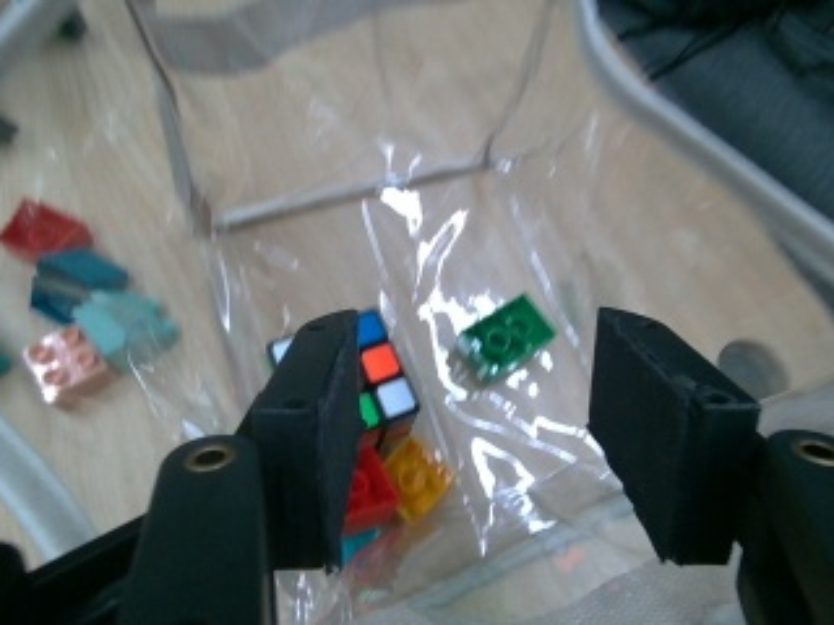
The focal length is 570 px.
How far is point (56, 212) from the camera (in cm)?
30.9
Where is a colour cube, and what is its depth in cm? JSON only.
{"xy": [373, 378], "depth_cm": 26.2}
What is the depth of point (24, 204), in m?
0.308
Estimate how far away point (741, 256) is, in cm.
40.0
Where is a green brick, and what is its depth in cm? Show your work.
Location: (506, 339)
Endpoints: (459, 370), (541, 316)
Span in pixels = √((541 - 459)² + (370 - 316)²) = 98 px
True span ≈ 5.7 cm
Distance from the camera = focal length × true span / span in pixels = 570 × 5.7 / 98 = 33.2 cm
